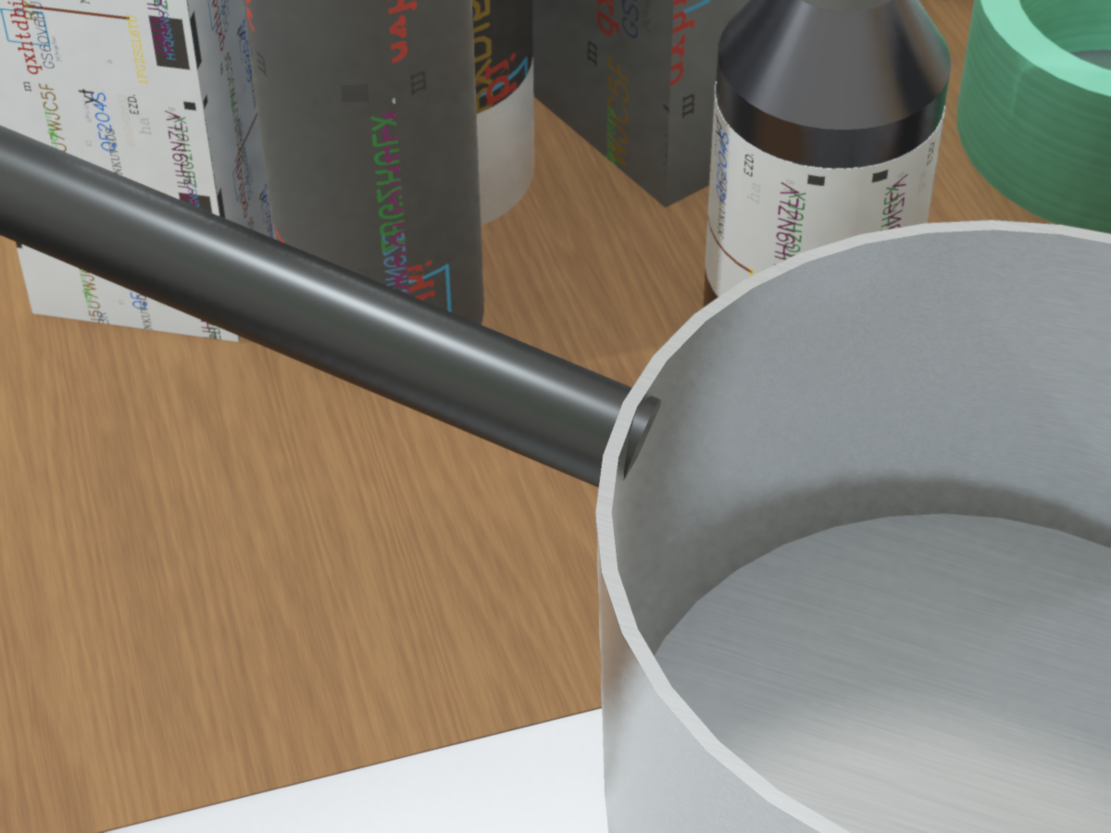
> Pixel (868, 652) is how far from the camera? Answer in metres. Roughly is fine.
0.52
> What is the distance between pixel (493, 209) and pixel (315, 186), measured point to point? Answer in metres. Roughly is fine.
0.10
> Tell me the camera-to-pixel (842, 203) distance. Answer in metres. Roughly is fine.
0.54
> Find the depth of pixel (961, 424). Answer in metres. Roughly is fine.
0.53
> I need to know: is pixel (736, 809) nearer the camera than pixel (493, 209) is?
yes
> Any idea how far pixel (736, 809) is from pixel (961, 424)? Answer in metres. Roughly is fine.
0.16
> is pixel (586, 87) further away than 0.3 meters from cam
yes
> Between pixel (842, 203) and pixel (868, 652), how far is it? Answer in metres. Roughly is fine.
0.11
